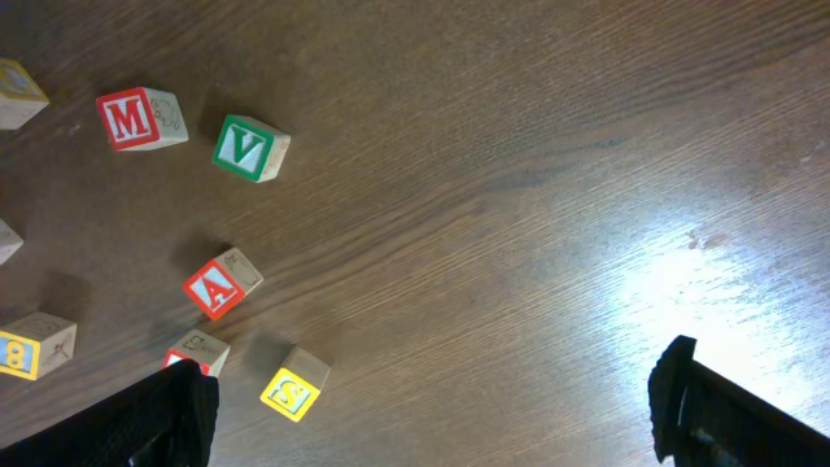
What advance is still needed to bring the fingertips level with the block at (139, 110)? 17.1 cm in the pointing direction.
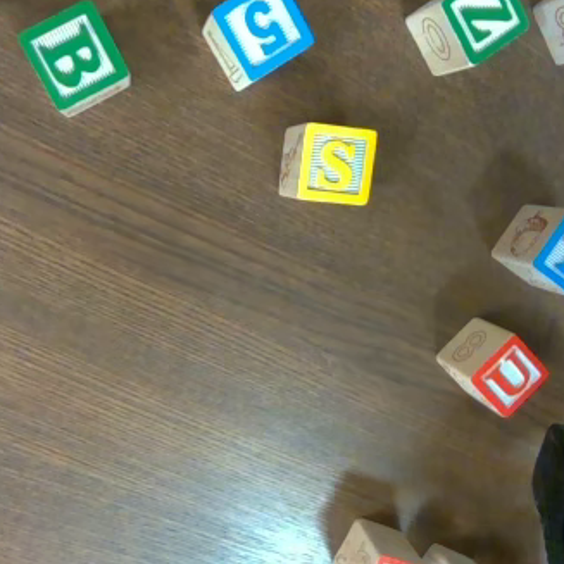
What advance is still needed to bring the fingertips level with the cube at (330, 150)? 15.1 cm in the pointing direction.
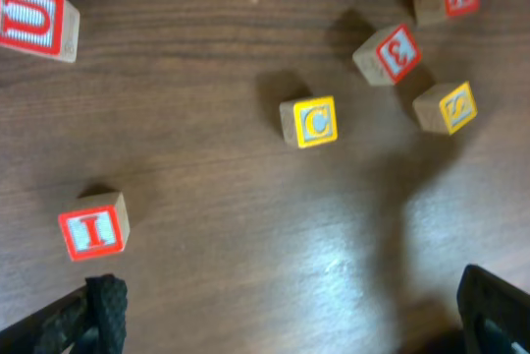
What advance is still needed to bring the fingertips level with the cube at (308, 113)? 14.1 cm in the pointing direction.
